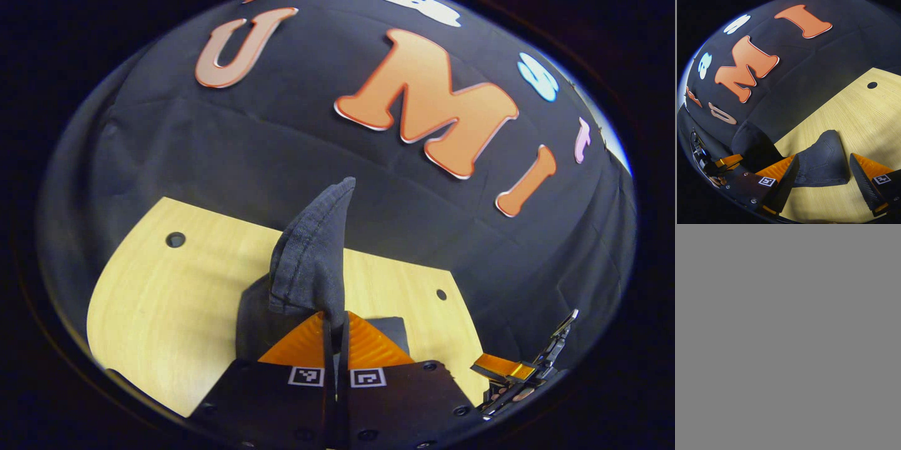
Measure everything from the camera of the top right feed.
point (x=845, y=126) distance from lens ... 33.4cm
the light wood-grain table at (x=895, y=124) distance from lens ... 16.1cm
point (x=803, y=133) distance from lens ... 54.0cm
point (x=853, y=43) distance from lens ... 29.5cm
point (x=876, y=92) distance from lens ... 29.0cm
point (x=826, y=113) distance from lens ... 48.1cm
